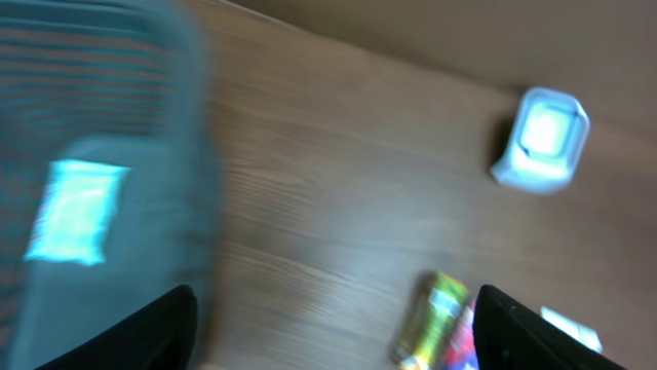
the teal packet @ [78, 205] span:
0.136 m
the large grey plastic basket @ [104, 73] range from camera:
0.510 m
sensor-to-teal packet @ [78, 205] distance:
0.449 m
